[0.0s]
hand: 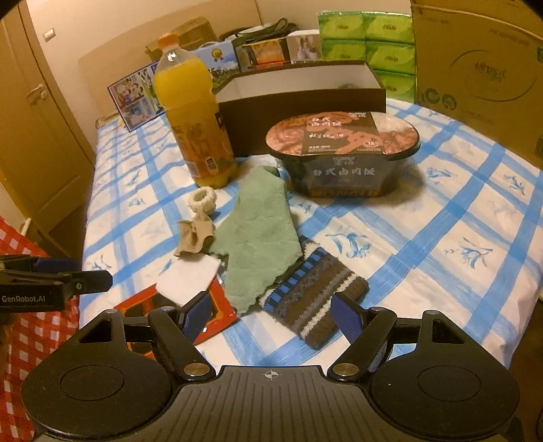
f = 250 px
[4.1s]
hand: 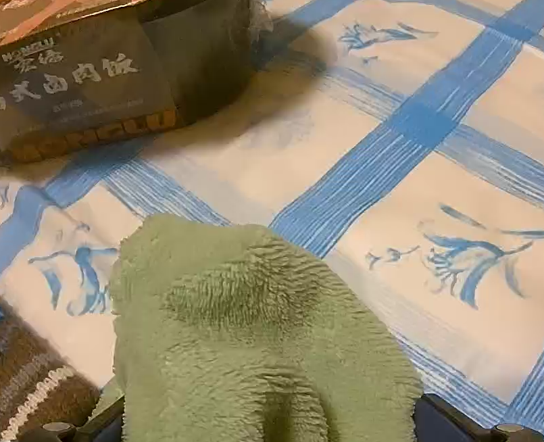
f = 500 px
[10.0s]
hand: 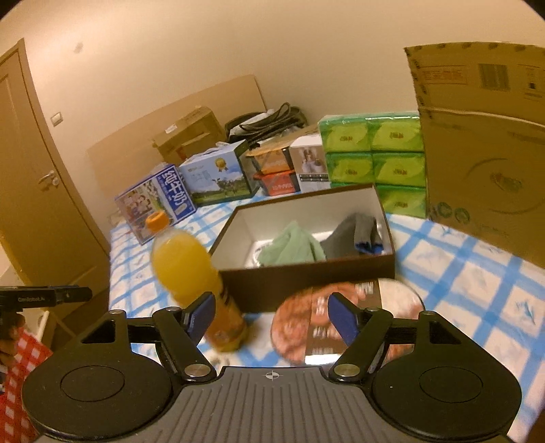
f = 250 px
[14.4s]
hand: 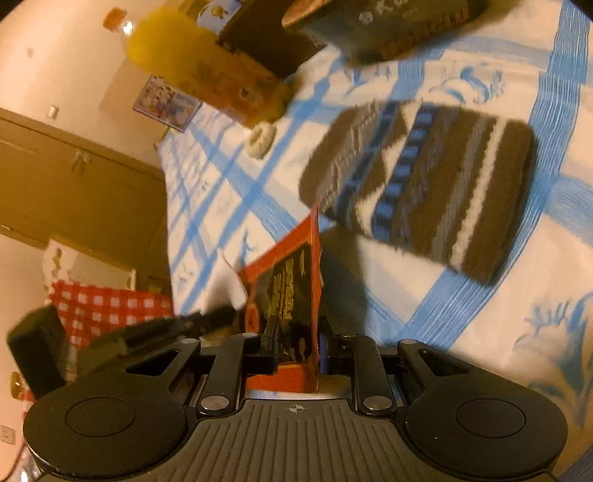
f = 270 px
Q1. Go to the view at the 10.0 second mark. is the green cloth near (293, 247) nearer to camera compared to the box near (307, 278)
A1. No

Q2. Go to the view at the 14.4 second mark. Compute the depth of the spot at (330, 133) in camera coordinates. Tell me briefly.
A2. About 19.3 centimeters from the camera.

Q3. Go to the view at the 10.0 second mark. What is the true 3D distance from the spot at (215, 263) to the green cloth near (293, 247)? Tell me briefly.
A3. About 16.4 centimeters.

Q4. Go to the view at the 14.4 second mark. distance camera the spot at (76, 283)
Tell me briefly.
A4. It's about 65.4 centimeters away.

